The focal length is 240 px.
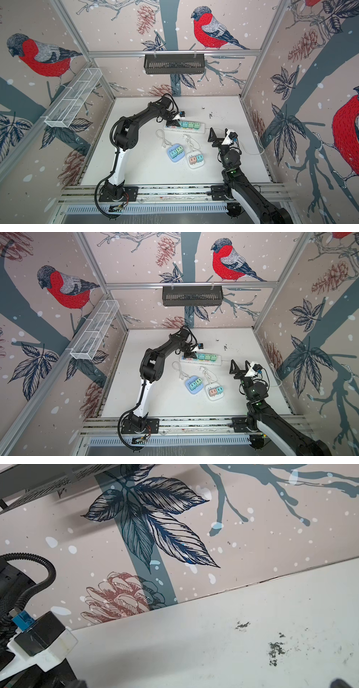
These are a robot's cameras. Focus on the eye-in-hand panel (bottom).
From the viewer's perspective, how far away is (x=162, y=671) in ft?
1.460

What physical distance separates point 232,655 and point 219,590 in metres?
0.256

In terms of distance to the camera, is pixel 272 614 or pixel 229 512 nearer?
pixel 272 614

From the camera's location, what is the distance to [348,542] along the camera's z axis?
51.8 centimetres

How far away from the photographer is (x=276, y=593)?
1.638ft

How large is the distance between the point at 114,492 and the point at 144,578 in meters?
0.226

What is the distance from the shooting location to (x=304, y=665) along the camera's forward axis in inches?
12.97

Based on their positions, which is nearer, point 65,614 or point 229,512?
point 229,512

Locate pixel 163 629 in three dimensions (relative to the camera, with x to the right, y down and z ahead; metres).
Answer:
(-0.031, 0.109, 0.562)

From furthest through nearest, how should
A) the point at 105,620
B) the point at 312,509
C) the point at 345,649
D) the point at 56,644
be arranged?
1. the point at 105,620
2. the point at 312,509
3. the point at 345,649
4. the point at 56,644

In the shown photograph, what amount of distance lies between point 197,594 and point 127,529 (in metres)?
0.249

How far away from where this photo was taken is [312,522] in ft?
1.714

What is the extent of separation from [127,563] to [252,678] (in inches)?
17.64

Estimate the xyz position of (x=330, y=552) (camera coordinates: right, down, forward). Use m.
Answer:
(0.363, -0.052, 0.537)

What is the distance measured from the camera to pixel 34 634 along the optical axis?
262 mm

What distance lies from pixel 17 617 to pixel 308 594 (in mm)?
454

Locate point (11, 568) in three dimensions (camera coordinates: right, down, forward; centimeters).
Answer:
(-22.1, -1.2, 35.4)

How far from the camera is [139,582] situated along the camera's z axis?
699 millimetres

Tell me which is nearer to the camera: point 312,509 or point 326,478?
point 326,478

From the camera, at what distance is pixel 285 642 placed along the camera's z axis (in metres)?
0.377

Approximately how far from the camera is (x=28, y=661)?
0.913 feet

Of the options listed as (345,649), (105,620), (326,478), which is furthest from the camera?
(105,620)

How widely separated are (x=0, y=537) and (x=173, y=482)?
0.525m
